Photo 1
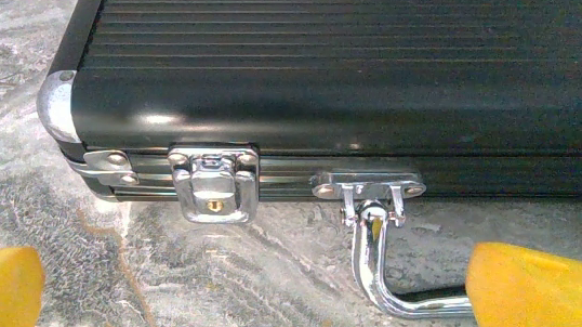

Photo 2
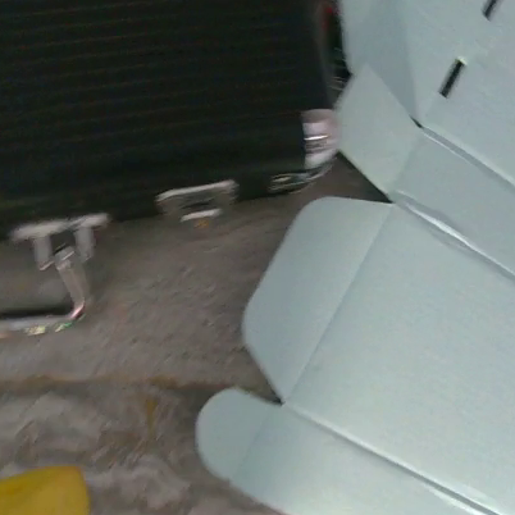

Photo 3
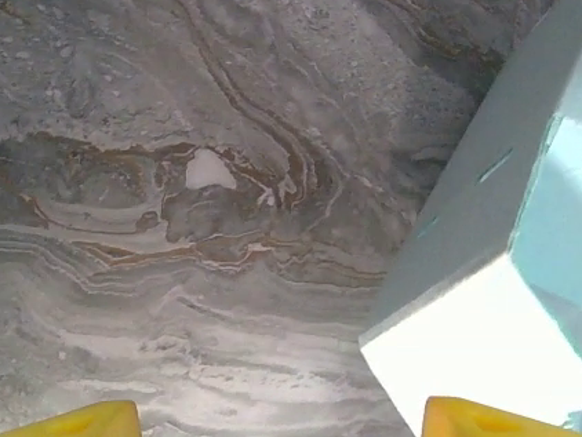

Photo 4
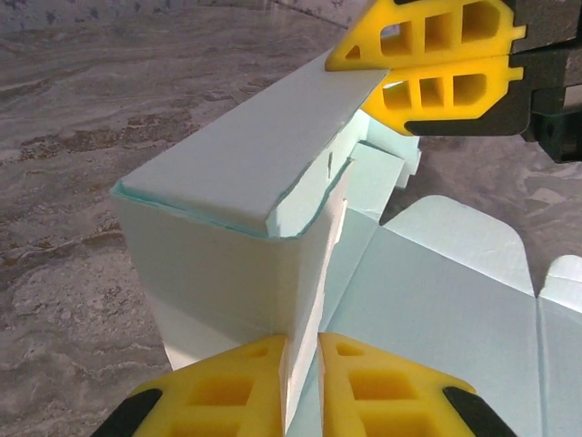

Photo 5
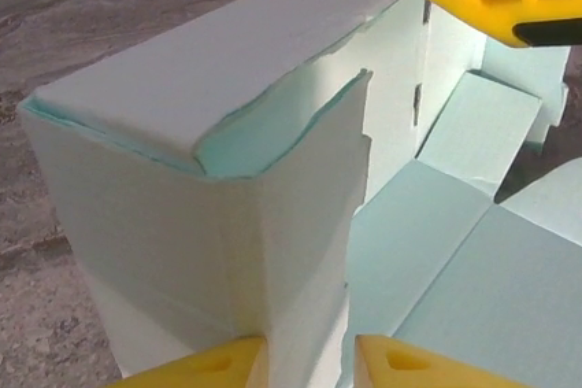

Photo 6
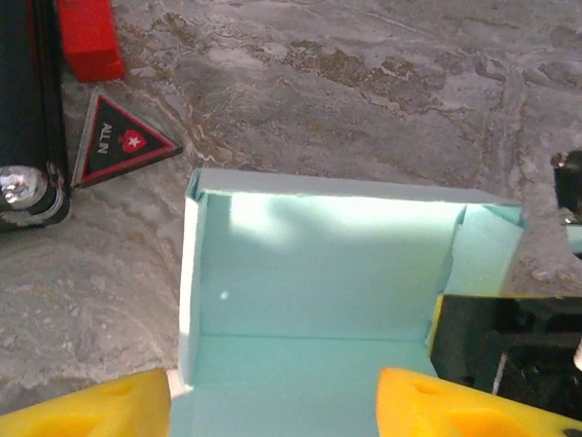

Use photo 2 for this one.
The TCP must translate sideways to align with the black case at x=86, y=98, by 6.6 centimeters to the left.
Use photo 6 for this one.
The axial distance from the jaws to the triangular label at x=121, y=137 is 18.5 centimeters.
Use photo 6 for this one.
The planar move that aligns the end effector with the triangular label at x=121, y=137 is 9.3 centimeters to the left and 2.1 centimeters up.
